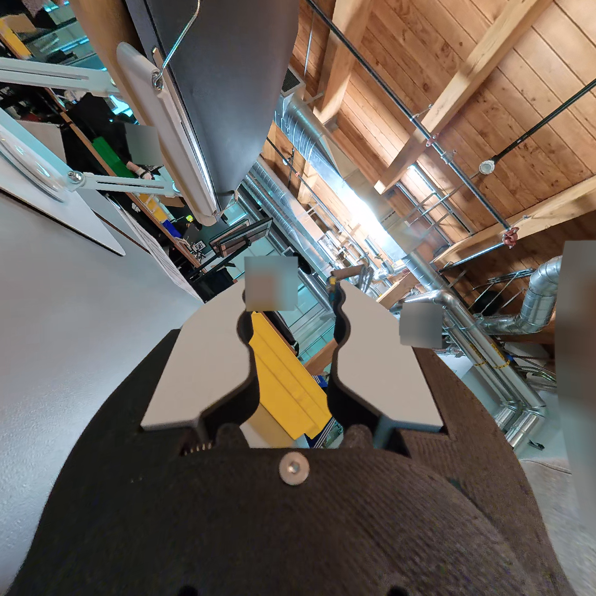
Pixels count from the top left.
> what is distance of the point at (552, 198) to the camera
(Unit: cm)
209.6 cm from the camera.
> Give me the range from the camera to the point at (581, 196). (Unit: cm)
Roughly 174.3 cm.
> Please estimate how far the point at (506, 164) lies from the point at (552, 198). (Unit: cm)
It comes to 48.1 cm.
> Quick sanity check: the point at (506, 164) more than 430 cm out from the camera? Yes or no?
No
